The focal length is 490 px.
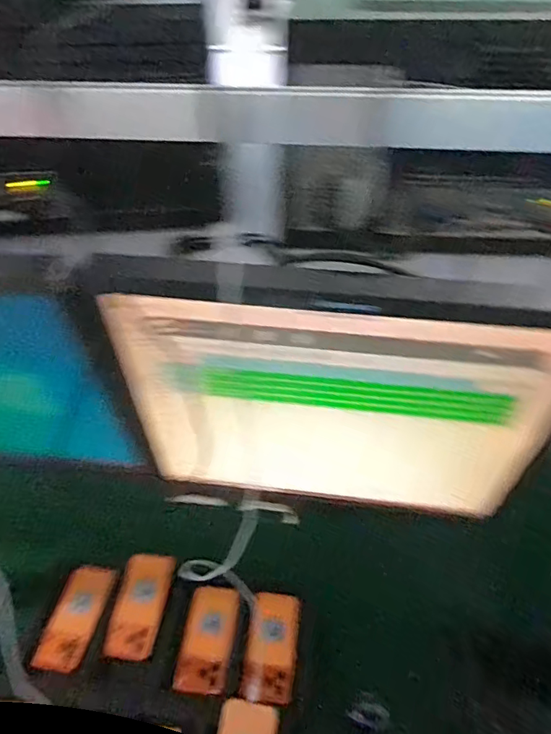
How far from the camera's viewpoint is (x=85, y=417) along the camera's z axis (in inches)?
33.80

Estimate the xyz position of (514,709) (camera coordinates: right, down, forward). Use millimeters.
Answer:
(306, 439, 628)

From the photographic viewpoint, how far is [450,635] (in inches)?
28.39

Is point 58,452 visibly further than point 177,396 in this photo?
Yes

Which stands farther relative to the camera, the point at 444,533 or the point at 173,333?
the point at 444,533

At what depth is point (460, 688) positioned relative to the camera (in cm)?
68.1

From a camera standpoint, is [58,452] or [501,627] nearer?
[501,627]

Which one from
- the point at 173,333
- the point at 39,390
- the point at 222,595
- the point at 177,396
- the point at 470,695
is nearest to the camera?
the point at 173,333

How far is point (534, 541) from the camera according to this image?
66.8 cm

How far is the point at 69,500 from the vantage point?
0.911 m

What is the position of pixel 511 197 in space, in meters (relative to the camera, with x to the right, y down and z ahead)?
(0.202, -0.145, 0.420)

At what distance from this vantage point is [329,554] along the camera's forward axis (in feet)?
2.816

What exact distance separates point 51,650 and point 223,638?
10.86 inches

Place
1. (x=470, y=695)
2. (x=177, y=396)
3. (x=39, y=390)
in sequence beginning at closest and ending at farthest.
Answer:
(x=177, y=396) < (x=470, y=695) < (x=39, y=390)

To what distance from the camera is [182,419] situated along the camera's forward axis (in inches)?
17.34

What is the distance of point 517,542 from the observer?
685 mm

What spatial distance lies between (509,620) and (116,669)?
1.995 feet

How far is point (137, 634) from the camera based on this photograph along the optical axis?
0.820 m

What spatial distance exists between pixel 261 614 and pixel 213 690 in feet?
0.442

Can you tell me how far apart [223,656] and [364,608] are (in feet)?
0.793

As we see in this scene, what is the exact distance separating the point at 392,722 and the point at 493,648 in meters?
0.178

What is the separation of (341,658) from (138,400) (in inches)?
23.26

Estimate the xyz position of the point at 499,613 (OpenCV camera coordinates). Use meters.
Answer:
(0.314, 0.346, 0.689)
